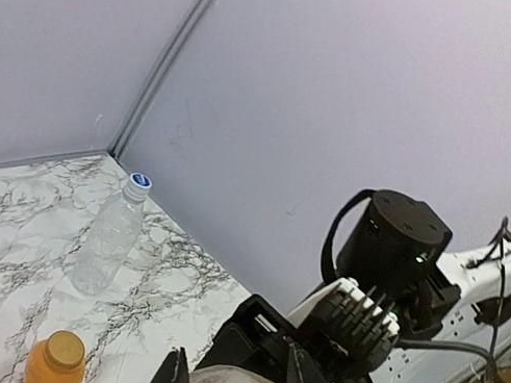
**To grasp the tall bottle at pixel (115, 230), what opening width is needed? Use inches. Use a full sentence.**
For the tall bottle at pixel (115, 230), the width is 2.4 in.

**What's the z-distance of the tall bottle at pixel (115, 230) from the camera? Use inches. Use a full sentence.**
The distance between the lens and the tall bottle at pixel (115, 230) is 17.2 in.

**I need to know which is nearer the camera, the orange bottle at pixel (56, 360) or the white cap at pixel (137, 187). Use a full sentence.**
Depth-wise, of the orange bottle at pixel (56, 360) and the white cap at pixel (137, 187), the nearer is the orange bottle.

